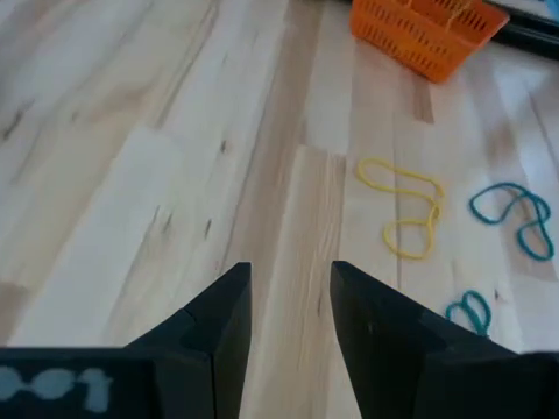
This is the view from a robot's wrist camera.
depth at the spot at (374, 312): 8 cm
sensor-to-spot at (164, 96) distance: 32 cm
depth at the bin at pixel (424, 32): 40 cm
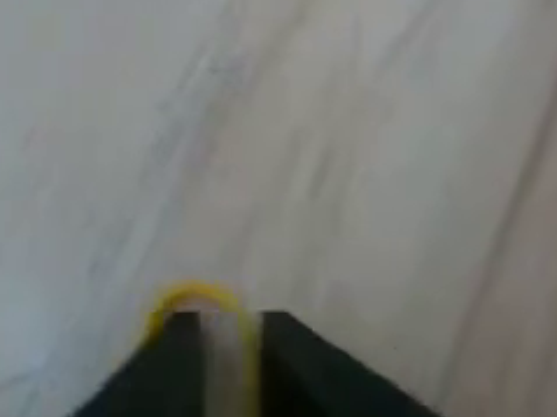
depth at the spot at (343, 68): 12 cm
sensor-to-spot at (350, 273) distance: 11 cm
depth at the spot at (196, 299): 11 cm
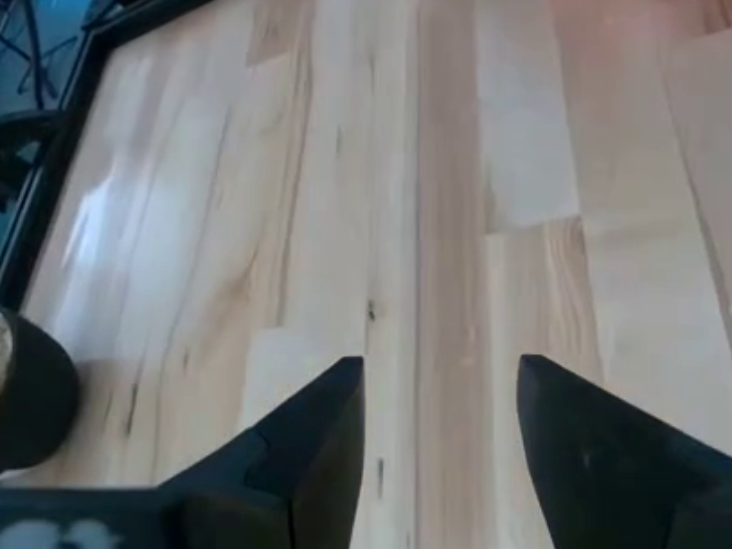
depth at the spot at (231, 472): 6 cm
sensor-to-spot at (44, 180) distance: 49 cm
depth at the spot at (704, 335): 20 cm
